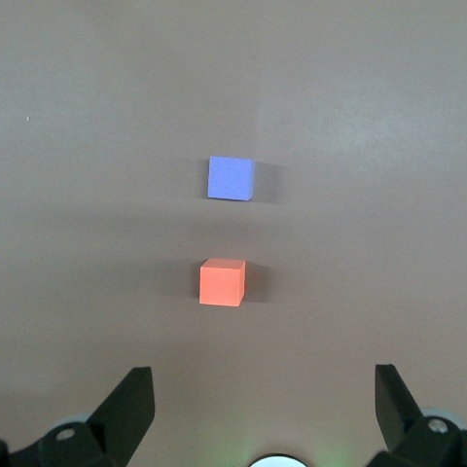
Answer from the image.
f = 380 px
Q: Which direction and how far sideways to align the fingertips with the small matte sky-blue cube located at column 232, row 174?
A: left: 0.069 m
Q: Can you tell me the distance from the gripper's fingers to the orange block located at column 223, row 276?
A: 0.427 m
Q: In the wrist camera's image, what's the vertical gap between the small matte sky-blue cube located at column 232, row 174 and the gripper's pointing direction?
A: up: 0.102 m
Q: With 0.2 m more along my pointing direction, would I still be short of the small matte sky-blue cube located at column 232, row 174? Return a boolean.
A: true
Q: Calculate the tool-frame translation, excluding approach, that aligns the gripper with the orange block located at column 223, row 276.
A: left: 0.087 m, down: 0.053 m
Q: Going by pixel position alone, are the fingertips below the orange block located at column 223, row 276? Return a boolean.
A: true
